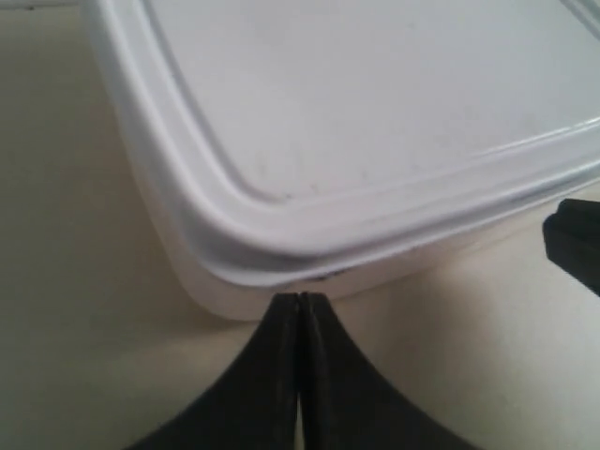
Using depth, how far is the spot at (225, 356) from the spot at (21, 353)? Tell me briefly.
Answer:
It comes to 5.6 cm.
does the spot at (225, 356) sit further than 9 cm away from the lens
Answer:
yes
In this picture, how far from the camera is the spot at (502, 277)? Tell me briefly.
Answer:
About 18.6 cm from the camera.
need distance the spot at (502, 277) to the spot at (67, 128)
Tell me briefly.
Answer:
Best guess: 17.6 cm.
